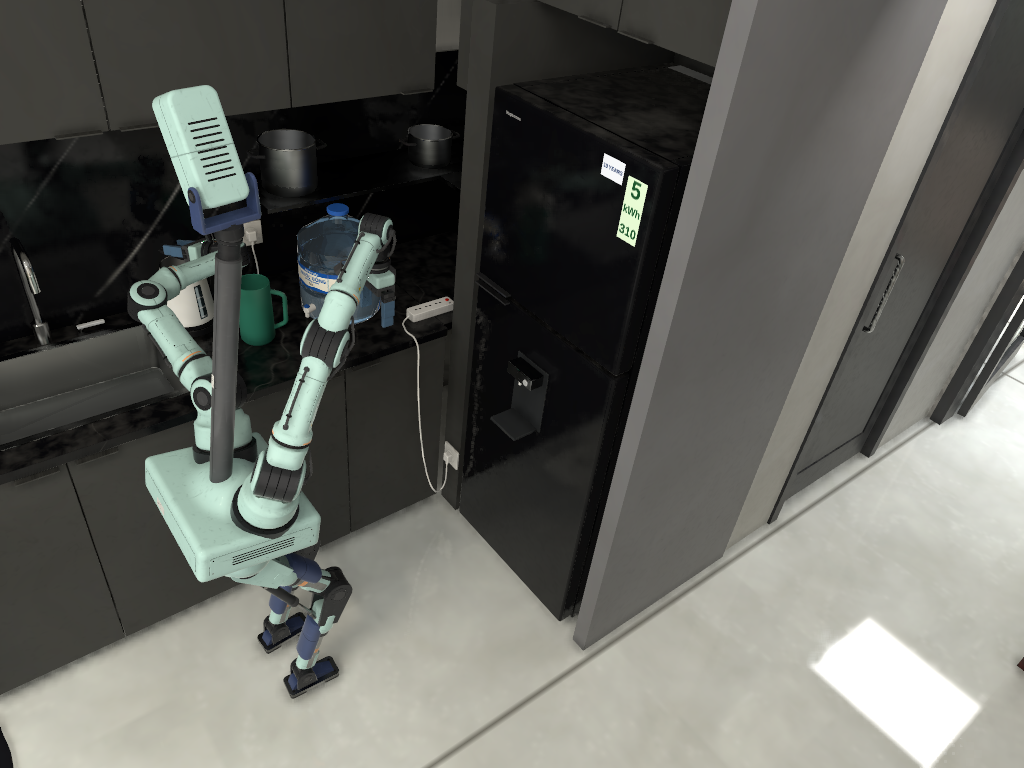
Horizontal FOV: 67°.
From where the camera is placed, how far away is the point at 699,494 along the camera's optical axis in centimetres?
249.0

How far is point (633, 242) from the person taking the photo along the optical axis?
1781mm

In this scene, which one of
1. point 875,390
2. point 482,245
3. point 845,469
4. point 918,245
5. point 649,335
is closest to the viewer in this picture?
point 649,335

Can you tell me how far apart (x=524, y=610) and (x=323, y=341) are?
57.19 inches

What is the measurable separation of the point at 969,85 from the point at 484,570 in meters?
2.136

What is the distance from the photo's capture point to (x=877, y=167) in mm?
2028

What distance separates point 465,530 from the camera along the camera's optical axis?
2965 mm

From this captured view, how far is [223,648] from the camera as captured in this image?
8.113 feet

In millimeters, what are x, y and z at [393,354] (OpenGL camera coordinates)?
(-382, 95, -2497)

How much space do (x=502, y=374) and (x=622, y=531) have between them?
598 mm

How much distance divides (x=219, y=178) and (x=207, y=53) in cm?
61.0

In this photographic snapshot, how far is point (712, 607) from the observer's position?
9.169ft

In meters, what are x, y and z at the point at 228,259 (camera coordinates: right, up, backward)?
(-0.569, 0.250, -1.554)

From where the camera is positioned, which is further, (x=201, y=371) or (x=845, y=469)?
(x=845, y=469)

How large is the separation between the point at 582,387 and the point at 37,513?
146.2 cm

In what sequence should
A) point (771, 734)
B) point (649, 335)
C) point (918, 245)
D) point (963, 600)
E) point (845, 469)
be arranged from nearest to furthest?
point (649, 335) → point (771, 734) → point (918, 245) → point (963, 600) → point (845, 469)

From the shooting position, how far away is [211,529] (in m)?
1.777

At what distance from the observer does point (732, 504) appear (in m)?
2.737

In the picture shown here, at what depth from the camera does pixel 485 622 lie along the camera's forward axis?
2648 mm

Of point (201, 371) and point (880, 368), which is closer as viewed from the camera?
point (201, 371)

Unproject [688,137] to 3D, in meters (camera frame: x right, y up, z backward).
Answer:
(0.418, 0.584, -1.832)

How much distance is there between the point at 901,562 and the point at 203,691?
2.588m
